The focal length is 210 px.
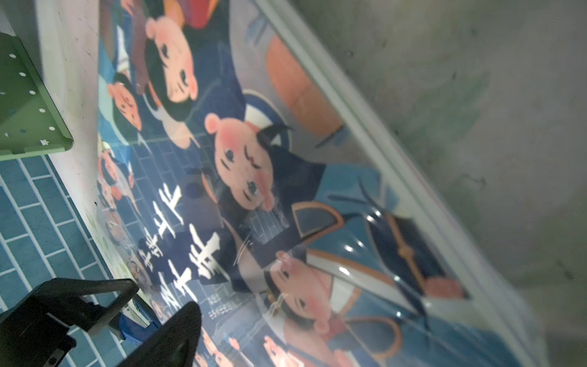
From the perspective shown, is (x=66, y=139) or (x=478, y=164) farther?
(x=66, y=139)

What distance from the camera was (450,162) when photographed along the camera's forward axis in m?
0.071

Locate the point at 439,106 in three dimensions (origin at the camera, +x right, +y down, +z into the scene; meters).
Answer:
(0.046, -0.026, 0.068)

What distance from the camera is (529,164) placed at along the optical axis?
6.1 centimetres

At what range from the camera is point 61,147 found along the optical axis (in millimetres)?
333

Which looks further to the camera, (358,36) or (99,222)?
(99,222)

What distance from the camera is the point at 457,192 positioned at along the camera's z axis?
73 mm

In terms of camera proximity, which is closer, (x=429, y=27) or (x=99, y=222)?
(x=429, y=27)

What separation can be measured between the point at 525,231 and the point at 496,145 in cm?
2.8

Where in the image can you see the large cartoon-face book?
(286, 190)

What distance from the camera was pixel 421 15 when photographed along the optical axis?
63 mm

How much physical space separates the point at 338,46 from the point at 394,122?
3.3cm

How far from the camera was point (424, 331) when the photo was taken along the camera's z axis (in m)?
0.077

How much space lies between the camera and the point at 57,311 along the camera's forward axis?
0.179 metres

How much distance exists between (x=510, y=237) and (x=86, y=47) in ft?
1.101

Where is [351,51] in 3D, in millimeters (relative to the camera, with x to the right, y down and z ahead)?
(19, -47, 75)

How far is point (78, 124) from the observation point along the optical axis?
0.978 ft
